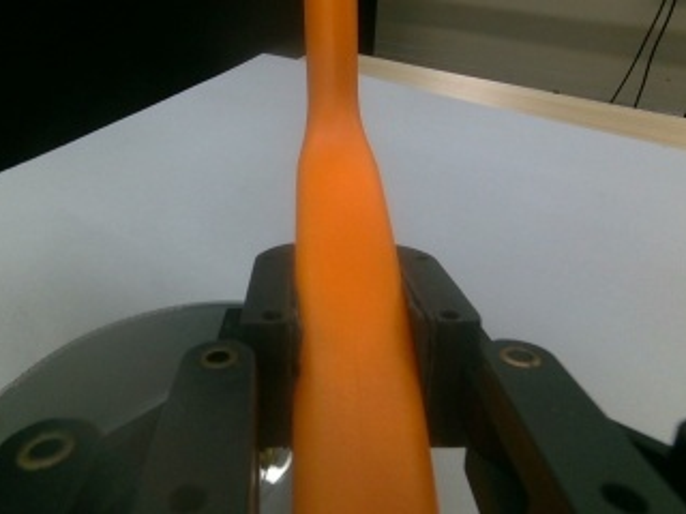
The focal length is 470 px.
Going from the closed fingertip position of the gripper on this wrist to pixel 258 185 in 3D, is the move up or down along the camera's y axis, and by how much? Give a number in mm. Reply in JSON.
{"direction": "up", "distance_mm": 57}

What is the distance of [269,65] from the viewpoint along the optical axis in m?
0.499

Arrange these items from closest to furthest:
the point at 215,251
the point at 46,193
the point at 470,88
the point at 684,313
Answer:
the point at 684,313 < the point at 215,251 < the point at 46,193 < the point at 470,88

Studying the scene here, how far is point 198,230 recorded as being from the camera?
0.287m

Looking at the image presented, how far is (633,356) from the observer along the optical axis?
210 mm

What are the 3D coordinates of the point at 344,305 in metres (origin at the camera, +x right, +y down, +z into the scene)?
(0.000, 0.009, 0.091)

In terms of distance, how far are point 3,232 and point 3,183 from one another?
75mm

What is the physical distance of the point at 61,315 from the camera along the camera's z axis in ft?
0.773

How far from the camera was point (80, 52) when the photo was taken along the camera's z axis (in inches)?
24.16

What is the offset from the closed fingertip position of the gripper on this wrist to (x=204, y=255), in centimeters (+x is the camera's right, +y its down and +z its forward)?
(-8.0, -0.7, 15.5)

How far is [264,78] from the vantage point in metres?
0.472

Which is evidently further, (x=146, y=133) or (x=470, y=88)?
(x=470, y=88)

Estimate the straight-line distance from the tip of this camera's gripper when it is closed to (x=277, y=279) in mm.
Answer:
22

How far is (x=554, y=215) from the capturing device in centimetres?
28.6

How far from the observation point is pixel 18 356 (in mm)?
215

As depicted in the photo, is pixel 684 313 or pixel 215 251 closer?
pixel 684 313

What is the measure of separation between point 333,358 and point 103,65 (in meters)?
0.726

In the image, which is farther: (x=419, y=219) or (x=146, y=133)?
(x=146, y=133)

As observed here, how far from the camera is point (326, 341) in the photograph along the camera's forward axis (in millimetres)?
86

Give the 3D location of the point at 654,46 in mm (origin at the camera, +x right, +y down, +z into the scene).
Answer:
(739, -504, 1173)

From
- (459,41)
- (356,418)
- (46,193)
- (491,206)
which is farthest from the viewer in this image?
(459,41)

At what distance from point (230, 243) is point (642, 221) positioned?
9.34 inches

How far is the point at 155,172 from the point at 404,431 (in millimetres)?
322

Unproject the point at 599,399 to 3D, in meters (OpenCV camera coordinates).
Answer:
(0.102, 0.057, 0.195)

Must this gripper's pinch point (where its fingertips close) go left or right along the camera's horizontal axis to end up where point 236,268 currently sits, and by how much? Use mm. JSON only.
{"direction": "left", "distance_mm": 59}

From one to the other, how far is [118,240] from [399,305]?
24.4cm
